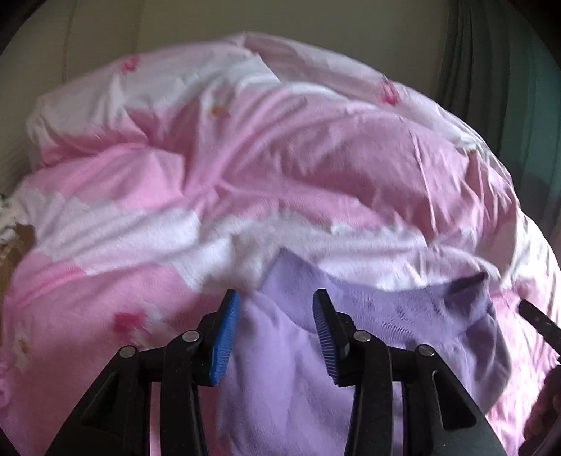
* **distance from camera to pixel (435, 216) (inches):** 10.6
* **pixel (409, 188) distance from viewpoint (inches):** 11.3
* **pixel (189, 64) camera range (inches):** 13.2
